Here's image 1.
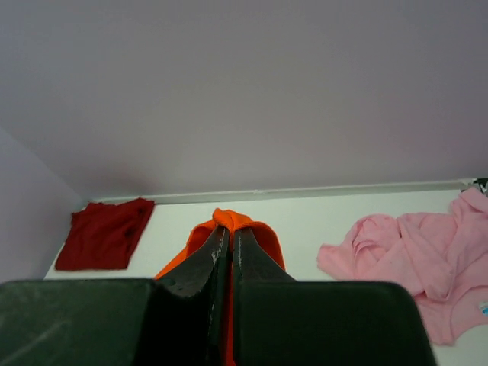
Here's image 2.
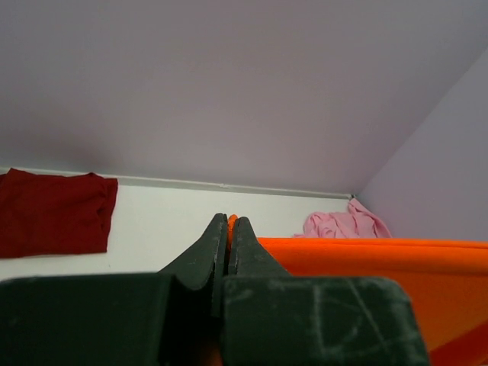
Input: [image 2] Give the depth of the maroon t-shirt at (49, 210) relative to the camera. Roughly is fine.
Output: Around 634 mm
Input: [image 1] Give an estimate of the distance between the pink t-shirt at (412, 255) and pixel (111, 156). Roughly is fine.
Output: Around 762 mm
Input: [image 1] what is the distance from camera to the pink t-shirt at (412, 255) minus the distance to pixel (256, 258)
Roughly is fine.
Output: Around 501 mm
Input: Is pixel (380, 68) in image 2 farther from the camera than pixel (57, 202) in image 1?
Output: No
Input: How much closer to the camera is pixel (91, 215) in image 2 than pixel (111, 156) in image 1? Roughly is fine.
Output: 149 mm
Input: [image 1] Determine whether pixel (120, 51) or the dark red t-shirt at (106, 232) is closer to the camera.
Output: Pixel (120, 51)
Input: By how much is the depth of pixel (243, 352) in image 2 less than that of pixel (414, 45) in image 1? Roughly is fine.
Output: 448 mm
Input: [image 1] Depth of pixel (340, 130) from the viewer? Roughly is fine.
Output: Around 640 mm
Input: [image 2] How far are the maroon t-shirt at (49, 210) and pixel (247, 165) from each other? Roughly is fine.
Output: Around 514 mm
